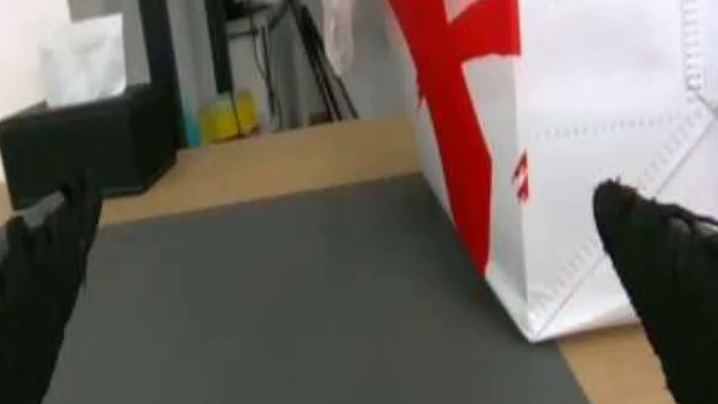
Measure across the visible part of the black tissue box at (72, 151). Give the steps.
Real size ≈ 23.1 cm
Endpoints: (3, 165), (174, 131)
Apparent size = √((174 − 3)² + (165 − 131)²) = 174 px
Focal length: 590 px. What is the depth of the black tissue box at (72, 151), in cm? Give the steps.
Depth = focal length × real size / apparent size = 590 × 23.1 / 174 = 78.3 cm
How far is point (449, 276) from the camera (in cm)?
45.4
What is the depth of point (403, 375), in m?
0.367
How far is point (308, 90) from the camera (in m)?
3.366
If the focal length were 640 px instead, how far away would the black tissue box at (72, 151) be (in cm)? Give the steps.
Depth = focal length × real size / apparent size = 640 × 23.1 / 174 = 85.0 cm
